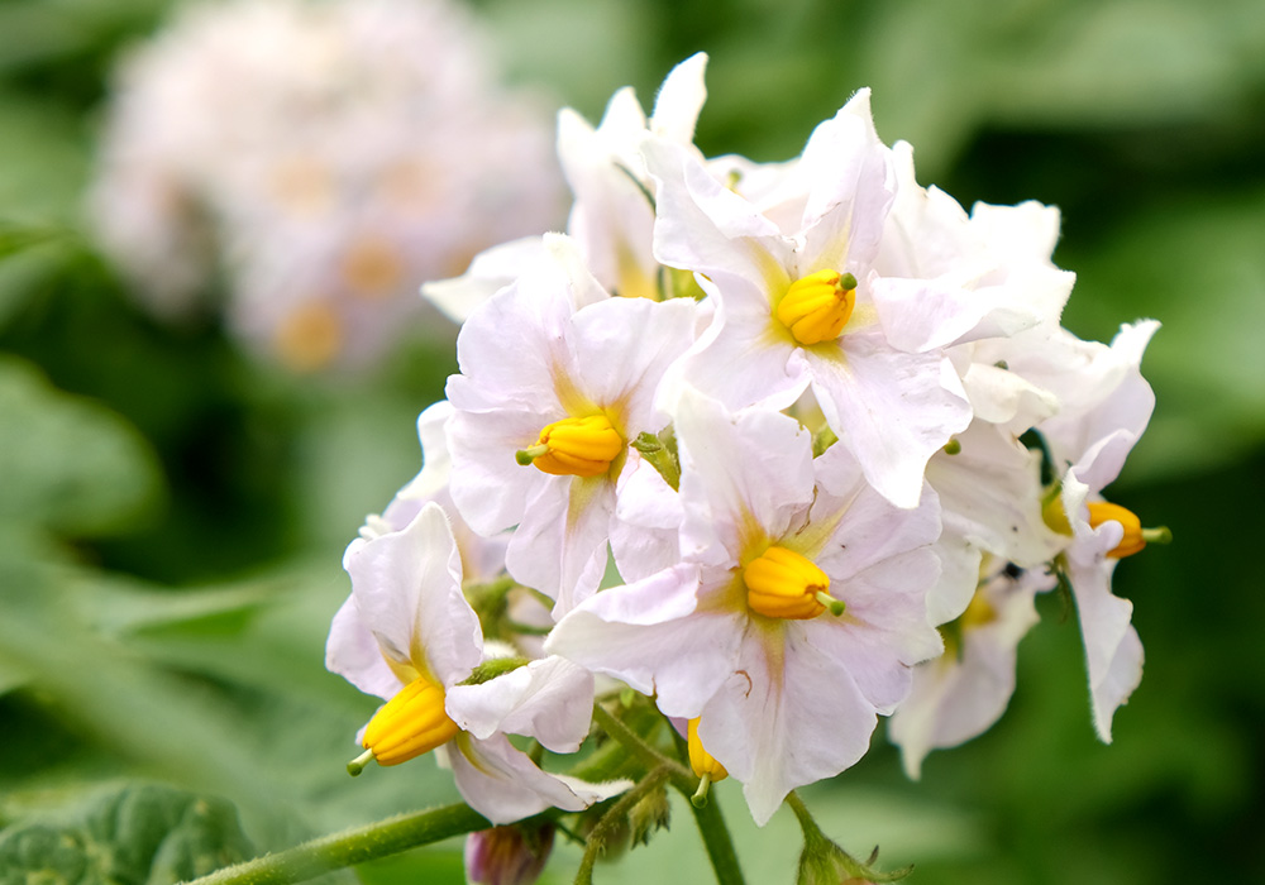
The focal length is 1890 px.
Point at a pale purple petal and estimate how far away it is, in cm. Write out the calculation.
Position in the image: (784, 716)
Edges: (759, 824), (802, 632)
Size in the image = sqrt((802 - 759)^2 + (824 - 632)^2) = 197 px
Physical size: about 1.5 cm
Distance from the camera = focal length * physical size / size in the image = 1890 * 1.5 / 197 = 14.4 cm
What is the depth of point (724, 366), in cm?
14.8
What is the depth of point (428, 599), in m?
0.15
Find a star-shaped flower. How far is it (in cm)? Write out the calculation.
Position in the image: (771, 603)
Edges: (755, 816), (786, 417)
Size in the image = sqrt((786 - 755)^2 + (816 - 417)^2) = 400 px
Physical size: about 3.1 cm
Distance from the camera = focal length * physical size / size in the image = 1890 * 3.1 / 400 = 14.6 cm
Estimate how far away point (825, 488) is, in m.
0.15
